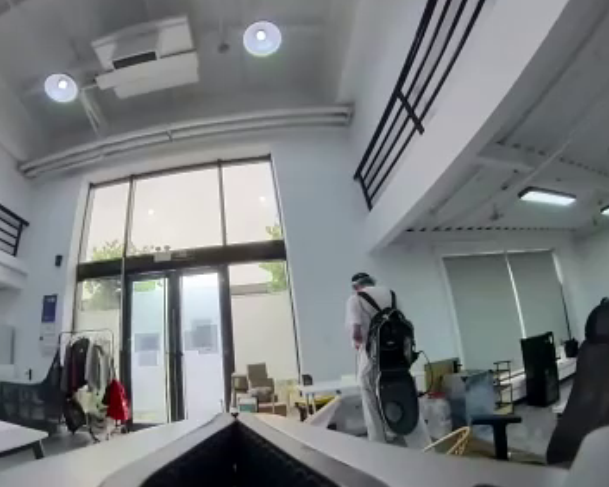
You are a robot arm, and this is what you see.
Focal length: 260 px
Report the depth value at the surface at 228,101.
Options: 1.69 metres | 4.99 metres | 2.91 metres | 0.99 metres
4.99 metres
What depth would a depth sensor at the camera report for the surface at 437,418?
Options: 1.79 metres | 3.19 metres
3.19 metres
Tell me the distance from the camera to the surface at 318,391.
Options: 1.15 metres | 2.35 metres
2.35 metres
